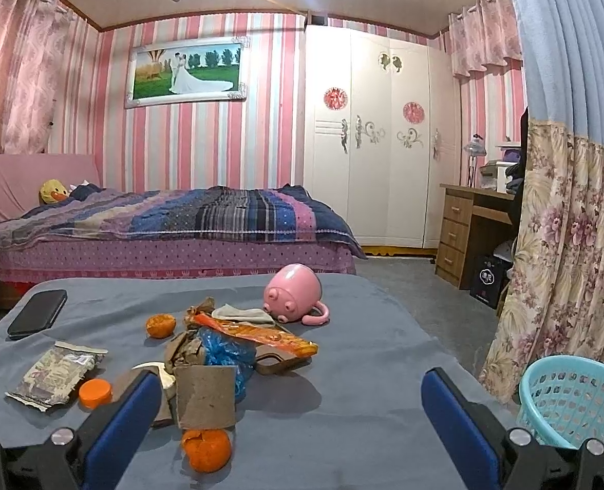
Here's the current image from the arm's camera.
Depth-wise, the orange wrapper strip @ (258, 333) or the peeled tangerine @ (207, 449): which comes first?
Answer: the peeled tangerine
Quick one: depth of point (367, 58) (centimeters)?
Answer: ~254.7 centimeters
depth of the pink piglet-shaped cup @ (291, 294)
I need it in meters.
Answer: ~0.453 meters
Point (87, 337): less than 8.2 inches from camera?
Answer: no
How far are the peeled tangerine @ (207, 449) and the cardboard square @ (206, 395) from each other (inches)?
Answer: ~1.8 inches
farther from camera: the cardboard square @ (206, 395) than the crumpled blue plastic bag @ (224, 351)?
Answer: no
